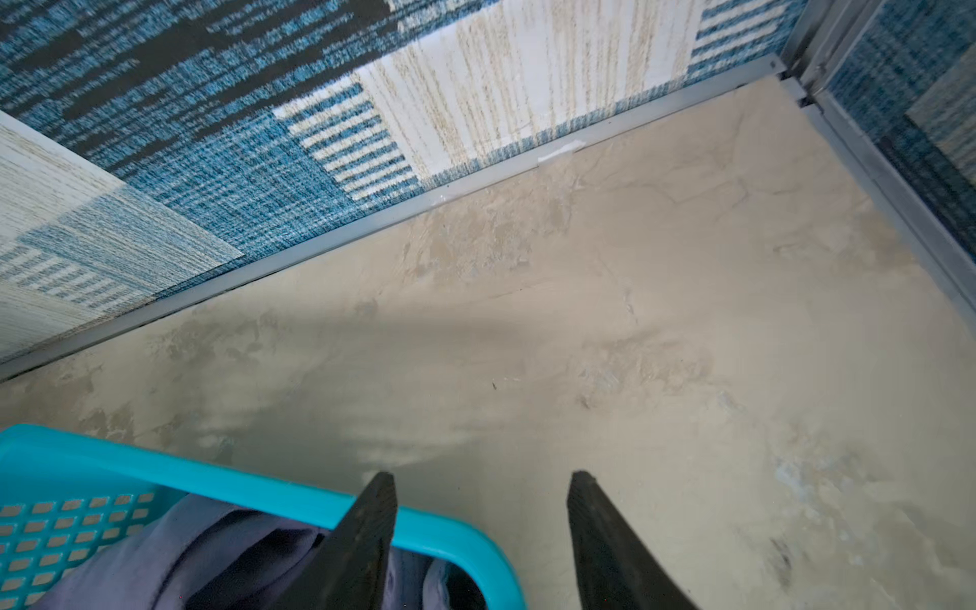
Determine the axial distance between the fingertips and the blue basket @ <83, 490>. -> 9.1 cm.
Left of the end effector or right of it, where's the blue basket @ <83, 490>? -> Left.
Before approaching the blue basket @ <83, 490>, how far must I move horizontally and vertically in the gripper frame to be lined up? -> 27.4 cm left; 12.4 cm down.
